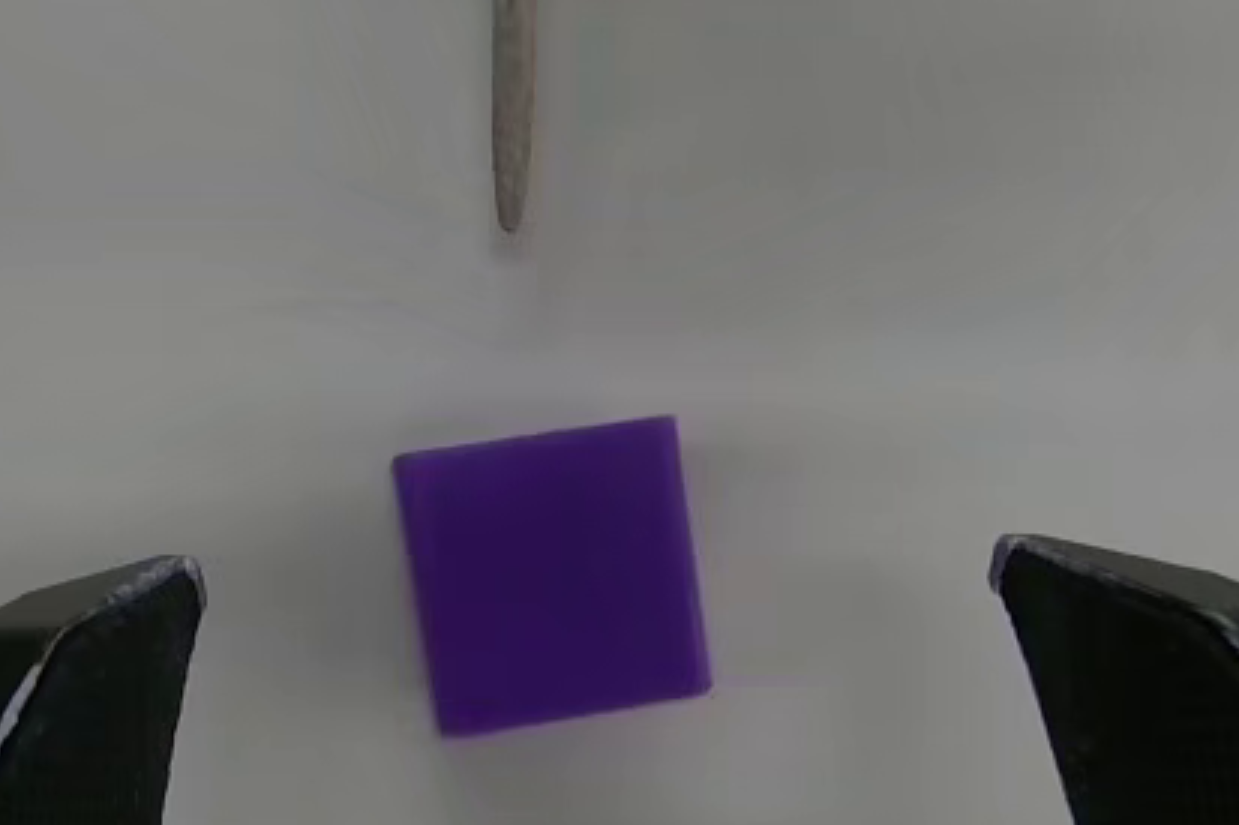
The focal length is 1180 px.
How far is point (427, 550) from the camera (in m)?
0.118
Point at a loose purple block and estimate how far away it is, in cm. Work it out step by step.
Position in the image: (550, 571)
Endpoints: (533, 437), (574, 719)
Span in pixels = √((574 − 533)² + (719 − 437)²) = 285 px
Actual span ≈ 2.9 cm
Distance from the camera = focal length × actual span / span in pixels = 1180 × 2.9 / 285 = 12.0 cm
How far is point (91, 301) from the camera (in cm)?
13.5
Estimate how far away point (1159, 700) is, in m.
0.078
